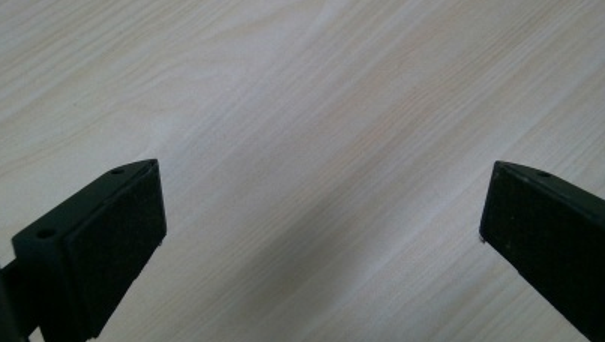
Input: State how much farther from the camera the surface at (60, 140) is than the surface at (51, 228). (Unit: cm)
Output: 10.9 cm
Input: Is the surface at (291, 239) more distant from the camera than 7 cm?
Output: Yep
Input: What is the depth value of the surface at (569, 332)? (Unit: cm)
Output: 15.7 cm
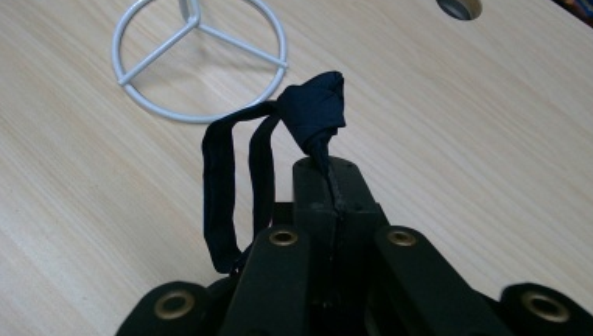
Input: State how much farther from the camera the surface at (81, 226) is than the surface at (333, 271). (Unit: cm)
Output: 12.9 cm
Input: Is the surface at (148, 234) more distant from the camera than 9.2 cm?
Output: Yep
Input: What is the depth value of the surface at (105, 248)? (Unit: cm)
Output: 20.9 cm
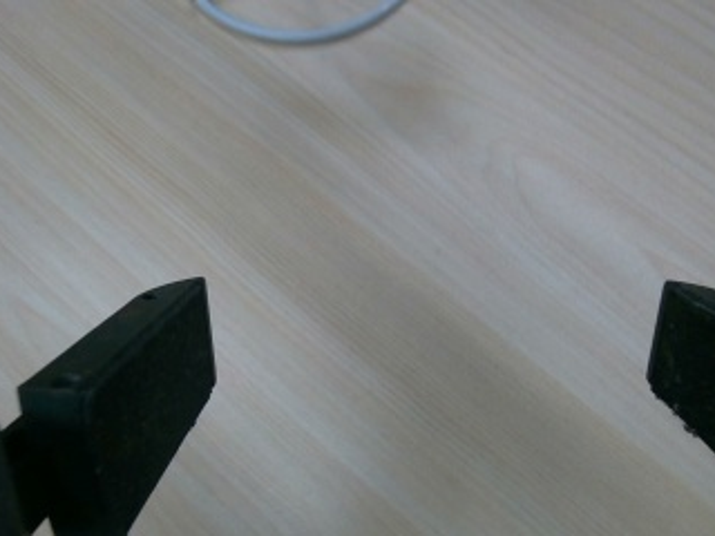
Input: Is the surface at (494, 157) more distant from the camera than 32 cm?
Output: Nope
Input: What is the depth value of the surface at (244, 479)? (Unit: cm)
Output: 19.5 cm
